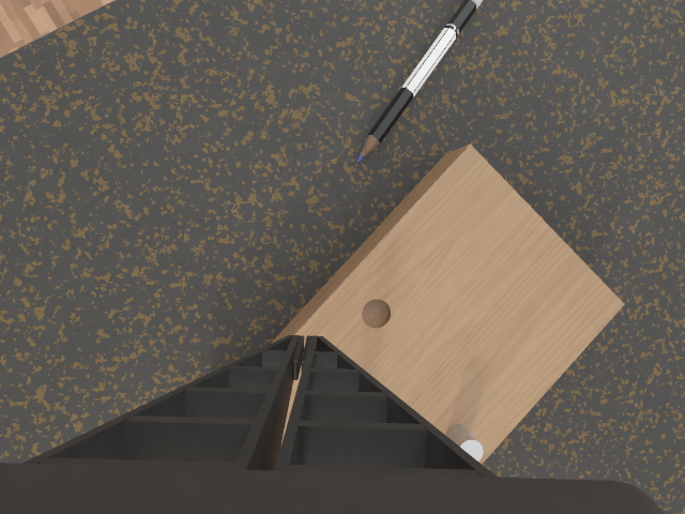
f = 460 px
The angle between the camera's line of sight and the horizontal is 82 degrees.
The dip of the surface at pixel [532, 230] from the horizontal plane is 0 degrees.
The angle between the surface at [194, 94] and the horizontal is 0 degrees.
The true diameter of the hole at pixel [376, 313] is 0.6 in.
